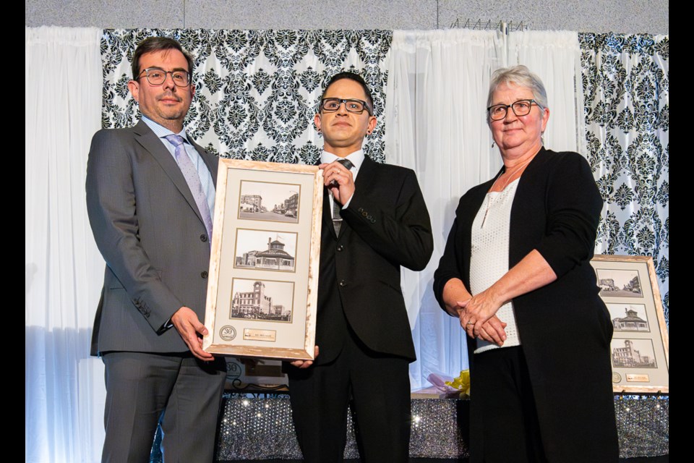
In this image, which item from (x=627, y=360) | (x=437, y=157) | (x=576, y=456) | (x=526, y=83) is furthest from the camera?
(x=437, y=157)

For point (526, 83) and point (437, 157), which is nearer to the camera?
point (526, 83)

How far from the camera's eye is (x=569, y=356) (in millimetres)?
1903

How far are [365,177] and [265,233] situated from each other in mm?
405

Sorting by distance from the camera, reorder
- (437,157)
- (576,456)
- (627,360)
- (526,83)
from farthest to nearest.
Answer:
(437,157) > (627,360) > (526,83) > (576,456)

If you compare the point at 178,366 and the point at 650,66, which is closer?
the point at 178,366

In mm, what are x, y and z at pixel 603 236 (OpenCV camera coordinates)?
(1578, 29, 4055)

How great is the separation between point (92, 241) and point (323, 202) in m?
2.22

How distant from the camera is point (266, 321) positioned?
198cm

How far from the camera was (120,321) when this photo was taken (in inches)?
77.9

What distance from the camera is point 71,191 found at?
12.8ft

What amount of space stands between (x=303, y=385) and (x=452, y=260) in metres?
0.68

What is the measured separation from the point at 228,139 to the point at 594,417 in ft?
9.02

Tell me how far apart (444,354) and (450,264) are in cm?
177

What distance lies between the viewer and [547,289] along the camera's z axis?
1.96 meters

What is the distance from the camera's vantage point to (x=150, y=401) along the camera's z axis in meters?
1.96

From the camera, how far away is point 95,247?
386 centimetres

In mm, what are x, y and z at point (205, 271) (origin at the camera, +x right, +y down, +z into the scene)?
(-440, 125, 2055)

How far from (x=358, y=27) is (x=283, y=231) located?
2828 mm

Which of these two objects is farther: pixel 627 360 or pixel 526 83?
pixel 627 360

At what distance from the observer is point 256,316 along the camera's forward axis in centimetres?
198

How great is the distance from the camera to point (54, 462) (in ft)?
12.4

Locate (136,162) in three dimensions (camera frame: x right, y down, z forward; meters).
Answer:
(-0.66, -0.22, 2.06)
